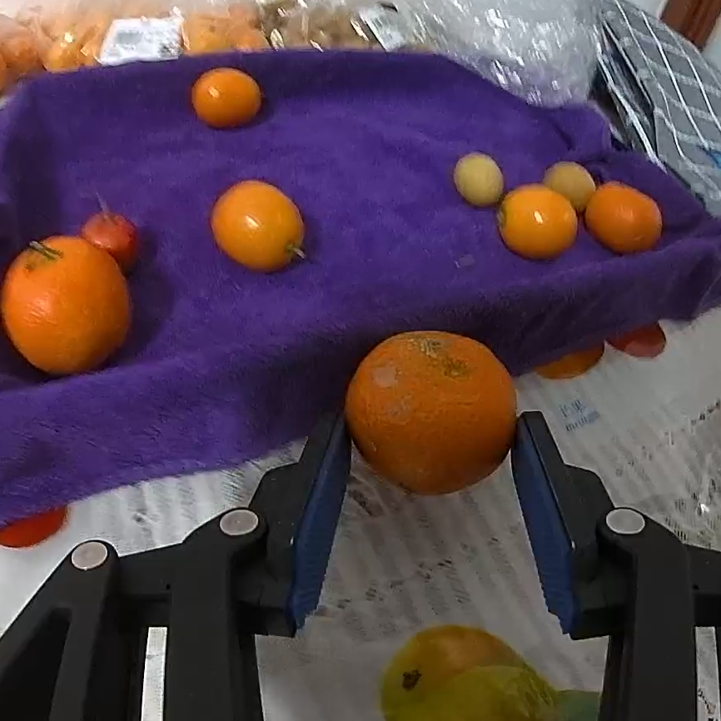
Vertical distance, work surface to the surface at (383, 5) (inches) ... 2.2
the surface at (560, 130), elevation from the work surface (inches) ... 0.8
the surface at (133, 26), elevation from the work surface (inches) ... 1.5
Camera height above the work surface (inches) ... 5.5
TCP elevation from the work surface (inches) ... 1.0
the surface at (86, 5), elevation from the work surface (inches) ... 2.0
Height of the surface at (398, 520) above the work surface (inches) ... 0.0
